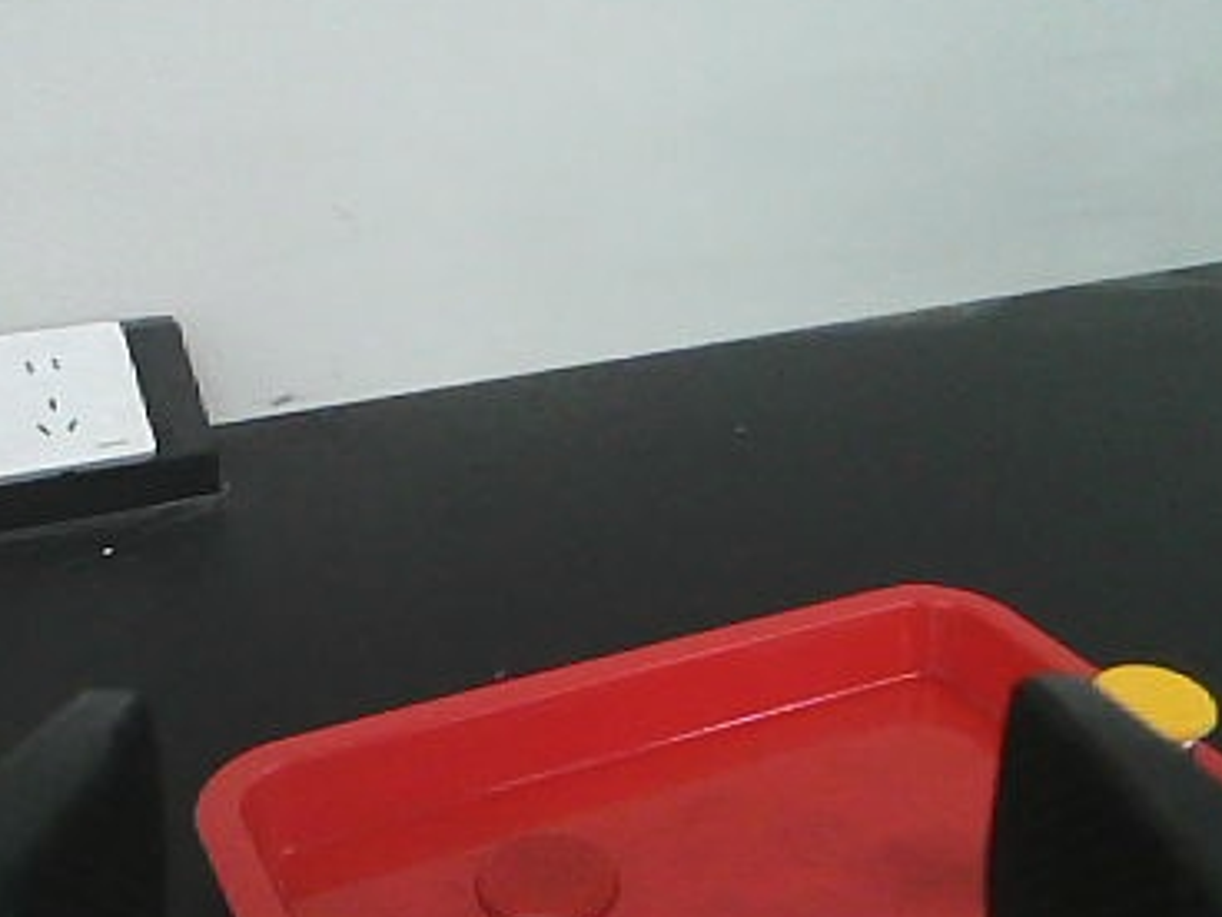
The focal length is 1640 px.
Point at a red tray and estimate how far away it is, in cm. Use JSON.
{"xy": [782, 772], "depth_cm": 61.2}
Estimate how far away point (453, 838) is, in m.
0.571
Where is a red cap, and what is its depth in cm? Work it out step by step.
Location: (546, 885)
Edge pixels: (476, 897), (615, 897)
Span in pixels = 615 − 476 = 139 px
Real span ≈ 3.7 cm
Distance = focal length × real span ÷ span in pixels = 1640 × 3.7 ÷ 139 = 43.7 cm
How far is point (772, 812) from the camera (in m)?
0.589
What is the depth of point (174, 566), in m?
0.764
